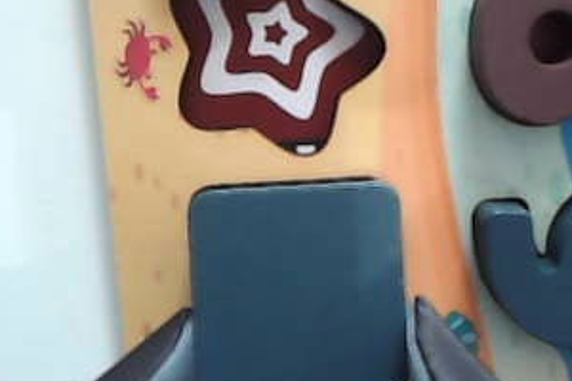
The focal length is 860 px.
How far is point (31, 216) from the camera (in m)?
0.15
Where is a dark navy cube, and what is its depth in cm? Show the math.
Location: (298, 260)
Edges: (193, 296), (402, 286)
Size in the image = sqrt((402 - 193)^2 + (296 - 286)^2) = 209 px
True size ≈ 2.8 cm
Distance from the camera = focal length * true size / size in the image = 860 * 2.8 / 209 = 11.5 cm
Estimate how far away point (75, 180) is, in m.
0.15
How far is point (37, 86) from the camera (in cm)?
14.7
